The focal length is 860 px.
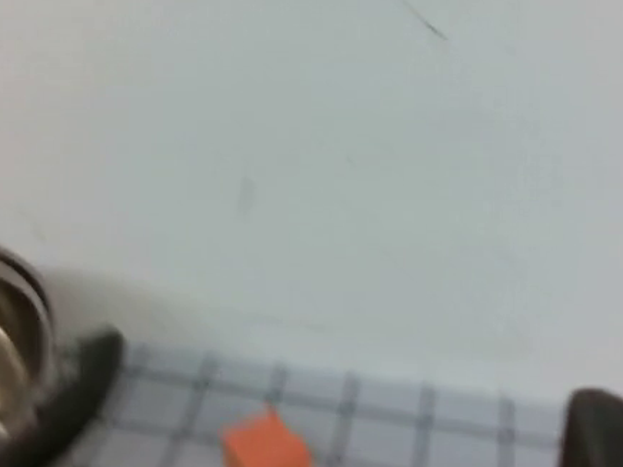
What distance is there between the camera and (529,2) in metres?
0.406

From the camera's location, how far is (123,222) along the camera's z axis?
53.3cm

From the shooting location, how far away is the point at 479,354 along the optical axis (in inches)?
20.83

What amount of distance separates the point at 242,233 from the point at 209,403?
110 mm

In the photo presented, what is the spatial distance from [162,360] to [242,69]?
215 millimetres

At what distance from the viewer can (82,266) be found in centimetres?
56.0

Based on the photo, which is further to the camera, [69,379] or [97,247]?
[97,247]

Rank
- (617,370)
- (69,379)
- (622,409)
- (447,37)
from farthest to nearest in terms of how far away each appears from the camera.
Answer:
(617,370) > (447,37) > (69,379) > (622,409)

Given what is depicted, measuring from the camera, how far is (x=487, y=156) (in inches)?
17.93

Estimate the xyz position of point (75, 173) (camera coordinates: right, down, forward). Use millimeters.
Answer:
(-142, -36, 520)

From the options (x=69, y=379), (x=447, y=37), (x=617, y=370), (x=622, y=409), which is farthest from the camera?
(x=617, y=370)

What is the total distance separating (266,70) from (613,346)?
255 millimetres

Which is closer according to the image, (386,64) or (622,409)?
(622,409)

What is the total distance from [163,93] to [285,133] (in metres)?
0.071

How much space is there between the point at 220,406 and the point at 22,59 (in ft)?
0.775

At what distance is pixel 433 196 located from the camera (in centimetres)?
47.6

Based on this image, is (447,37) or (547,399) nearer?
(447,37)

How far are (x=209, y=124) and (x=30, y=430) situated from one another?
214 mm

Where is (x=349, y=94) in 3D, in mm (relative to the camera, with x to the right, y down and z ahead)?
(20, -73, 453)

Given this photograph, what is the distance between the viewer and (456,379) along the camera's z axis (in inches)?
21.36

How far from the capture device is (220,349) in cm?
57.2

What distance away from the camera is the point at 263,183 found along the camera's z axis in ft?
1.626

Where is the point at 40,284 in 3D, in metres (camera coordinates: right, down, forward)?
(-0.139, 0.026, 0.448)
